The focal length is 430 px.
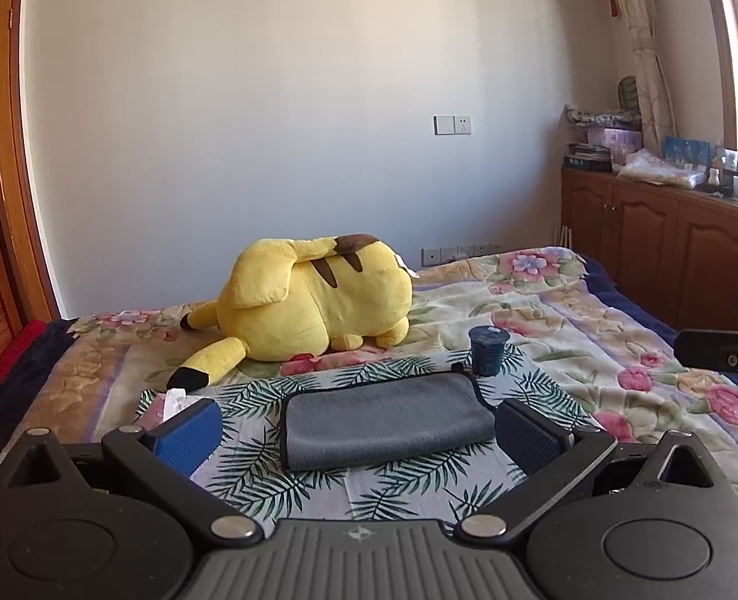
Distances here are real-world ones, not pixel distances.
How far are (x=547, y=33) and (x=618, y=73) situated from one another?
1.501ft

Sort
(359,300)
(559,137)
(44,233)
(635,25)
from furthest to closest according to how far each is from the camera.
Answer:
(559,137) → (44,233) → (635,25) → (359,300)

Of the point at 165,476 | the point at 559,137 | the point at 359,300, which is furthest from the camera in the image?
the point at 559,137

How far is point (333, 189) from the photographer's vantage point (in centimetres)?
170.0

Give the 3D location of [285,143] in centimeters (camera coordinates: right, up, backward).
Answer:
(-33.5, 62.8, -159.8)

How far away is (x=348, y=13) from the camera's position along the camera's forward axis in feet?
4.722

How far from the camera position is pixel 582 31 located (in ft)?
5.195

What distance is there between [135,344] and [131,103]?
3.822 feet

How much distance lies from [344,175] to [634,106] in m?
1.454

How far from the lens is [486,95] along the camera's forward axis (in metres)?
1.655

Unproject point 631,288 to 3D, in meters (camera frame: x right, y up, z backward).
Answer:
(1.066, 0.048, -1.482)

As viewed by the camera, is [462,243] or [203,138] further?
[462,243]

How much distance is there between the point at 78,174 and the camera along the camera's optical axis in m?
1.445

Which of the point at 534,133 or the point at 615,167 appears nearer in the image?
the point at 615,167

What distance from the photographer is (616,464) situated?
81mm

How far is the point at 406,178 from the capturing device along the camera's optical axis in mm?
1737

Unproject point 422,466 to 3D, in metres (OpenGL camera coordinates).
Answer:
(0.064, -0.200, -0.479)

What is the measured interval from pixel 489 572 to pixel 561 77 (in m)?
2.146

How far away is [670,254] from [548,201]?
29.10 inches

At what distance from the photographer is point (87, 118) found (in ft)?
4.493

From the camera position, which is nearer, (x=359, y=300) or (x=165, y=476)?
(x=165, y=476)

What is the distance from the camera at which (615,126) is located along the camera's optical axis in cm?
153.2

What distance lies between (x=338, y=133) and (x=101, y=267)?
1.189m
